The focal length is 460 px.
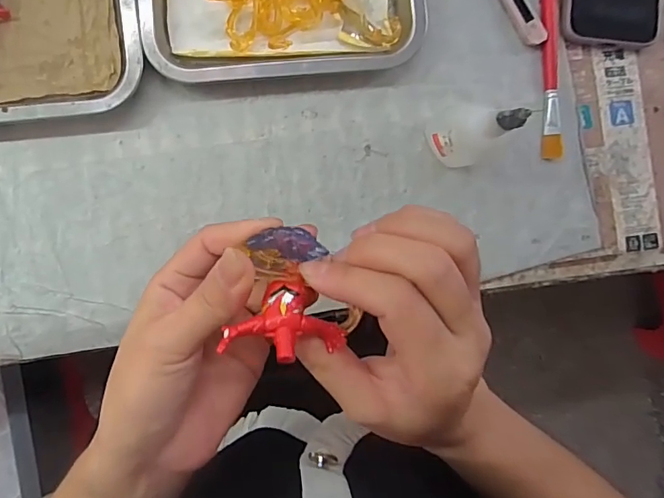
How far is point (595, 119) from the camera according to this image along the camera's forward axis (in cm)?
40.4

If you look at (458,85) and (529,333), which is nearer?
(458,85)

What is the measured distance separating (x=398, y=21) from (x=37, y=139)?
28.8 centimetres

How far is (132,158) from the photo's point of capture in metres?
0.323

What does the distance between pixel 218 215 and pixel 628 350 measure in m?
1.303

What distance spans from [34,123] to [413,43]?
286 mm

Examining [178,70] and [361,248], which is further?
[178,70]

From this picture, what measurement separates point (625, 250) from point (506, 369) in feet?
2.874

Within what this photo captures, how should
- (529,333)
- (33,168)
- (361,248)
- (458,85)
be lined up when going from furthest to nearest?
1. (529,333)
2. (458,85)
3. (33,168)
4. (361,248)

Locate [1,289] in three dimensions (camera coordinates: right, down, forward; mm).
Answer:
(-240, 30, 309)

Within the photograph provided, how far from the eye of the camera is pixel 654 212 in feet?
1.382

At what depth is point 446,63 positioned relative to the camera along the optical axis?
377 mm

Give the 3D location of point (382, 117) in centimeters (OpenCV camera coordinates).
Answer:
(3.8, -10.5, 36.5)

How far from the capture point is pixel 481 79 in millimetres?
383

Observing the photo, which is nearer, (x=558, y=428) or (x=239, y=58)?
(x=239, y=58)

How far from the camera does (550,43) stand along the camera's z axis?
1.253ft

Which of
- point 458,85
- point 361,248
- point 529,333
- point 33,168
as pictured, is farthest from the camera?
point 529,333

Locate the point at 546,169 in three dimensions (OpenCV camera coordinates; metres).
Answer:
(0.166, -0.066, 0.396)

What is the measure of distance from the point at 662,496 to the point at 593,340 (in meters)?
0.500

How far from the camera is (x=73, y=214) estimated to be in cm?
31.7

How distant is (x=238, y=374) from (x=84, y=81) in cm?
24.6

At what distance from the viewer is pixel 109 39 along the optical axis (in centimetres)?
30.9

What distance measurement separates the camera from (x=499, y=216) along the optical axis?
39.6 cm
